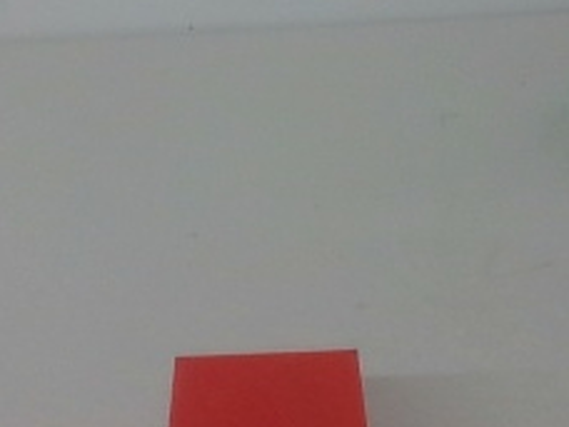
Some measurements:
Query: The spot at pixel (525, 298) or the spot at pixel (403, 28): which one is farther away from the camera?
Result: spot at pixel (403, 28)
Query: How far does the camera sit from the spot at pixel (467, 310) in cm? Just the number.
Result: 40.8
Query: Please report the distance between the lens and the spot at pixel (450, 78). In cm, please. Just the number.
Result: 57.7
Query: distance camera the spot at pixel (86, 58)
In cm, please. Just the number.
Result: 62.4
Query: camera to the spot at pixel (423, 206) distance pls
In cm, please. Just the number.
Result: 47.2
